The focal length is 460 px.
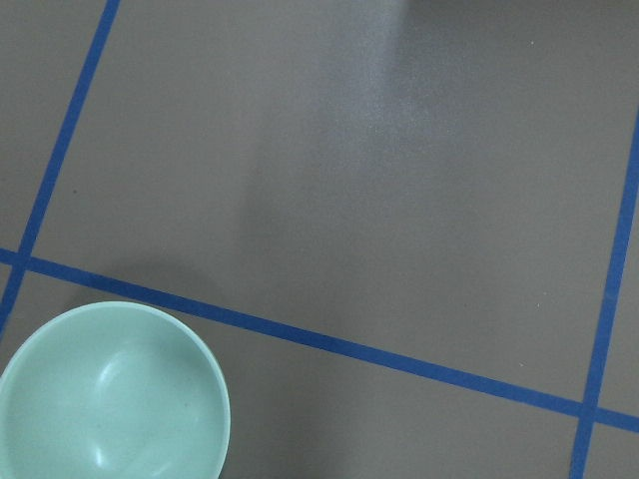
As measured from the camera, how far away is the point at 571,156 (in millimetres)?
327

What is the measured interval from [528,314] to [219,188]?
0.232 meters

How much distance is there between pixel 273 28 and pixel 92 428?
0.992 ft

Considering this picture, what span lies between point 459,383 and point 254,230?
0.576 feet

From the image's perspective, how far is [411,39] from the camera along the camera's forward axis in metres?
0.337

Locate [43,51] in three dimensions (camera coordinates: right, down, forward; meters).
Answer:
(-0.204, -0.138, 0.339)

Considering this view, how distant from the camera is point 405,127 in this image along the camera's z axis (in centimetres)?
33.1

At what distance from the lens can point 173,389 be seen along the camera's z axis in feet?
0.995

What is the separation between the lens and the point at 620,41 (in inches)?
13.21

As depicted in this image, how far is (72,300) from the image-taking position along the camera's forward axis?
1.049 ft

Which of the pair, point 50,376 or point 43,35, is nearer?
point 50,376

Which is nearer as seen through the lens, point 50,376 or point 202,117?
point 50,376

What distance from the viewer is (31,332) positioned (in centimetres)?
31.8

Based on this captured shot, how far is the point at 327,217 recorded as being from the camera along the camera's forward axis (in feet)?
1.064

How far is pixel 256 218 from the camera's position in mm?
324

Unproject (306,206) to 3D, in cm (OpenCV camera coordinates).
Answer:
(-1.0, -2.2, 32.5)

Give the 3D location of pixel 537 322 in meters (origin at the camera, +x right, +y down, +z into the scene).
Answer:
(0.149, 0.058, 0.315)

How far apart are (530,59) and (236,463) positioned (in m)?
0.352

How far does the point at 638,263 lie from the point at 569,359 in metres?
0.083

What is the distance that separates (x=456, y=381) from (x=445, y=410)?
0.81 inches
